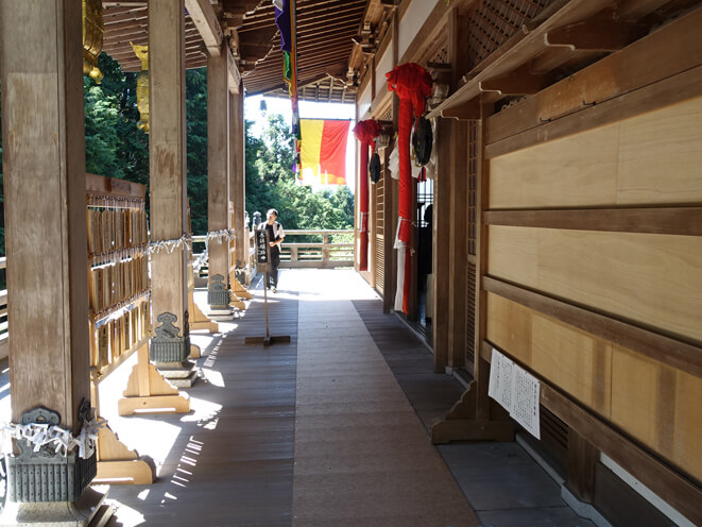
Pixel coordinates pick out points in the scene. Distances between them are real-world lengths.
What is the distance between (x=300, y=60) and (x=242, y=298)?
4417 mm

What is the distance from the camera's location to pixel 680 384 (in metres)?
1.48

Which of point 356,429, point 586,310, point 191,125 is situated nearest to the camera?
point 586,310

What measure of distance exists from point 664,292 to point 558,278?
0.65m

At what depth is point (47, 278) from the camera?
2241 mm

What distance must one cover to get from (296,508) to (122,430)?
61.3 inches

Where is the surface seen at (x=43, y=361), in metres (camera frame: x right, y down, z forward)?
(-1.25, 0.40, 2.28)

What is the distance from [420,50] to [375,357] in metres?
3.09

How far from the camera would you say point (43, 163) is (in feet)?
7.24

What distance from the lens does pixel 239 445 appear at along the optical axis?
11.2ft

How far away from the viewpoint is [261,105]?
14217 mm

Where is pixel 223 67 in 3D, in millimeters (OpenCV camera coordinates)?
(-1601, -2461, 7020)

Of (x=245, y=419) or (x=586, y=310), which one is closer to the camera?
(x=586, y=310)

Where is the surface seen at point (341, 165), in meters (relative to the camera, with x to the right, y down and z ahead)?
(-0.22, -2.29, 13.08)

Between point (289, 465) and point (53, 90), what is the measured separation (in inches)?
86.0

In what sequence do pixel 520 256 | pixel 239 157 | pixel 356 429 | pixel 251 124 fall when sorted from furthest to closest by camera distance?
pixel 251 124 > pixel 239 157 > pixel 356 429 > pixel 520 256

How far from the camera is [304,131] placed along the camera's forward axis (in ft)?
42.1

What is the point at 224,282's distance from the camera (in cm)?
765

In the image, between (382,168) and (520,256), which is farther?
(382,168)

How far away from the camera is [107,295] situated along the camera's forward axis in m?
2.81

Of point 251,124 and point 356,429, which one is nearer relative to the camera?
point 356,429

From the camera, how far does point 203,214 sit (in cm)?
2036

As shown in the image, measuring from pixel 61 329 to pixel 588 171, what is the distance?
210 cm
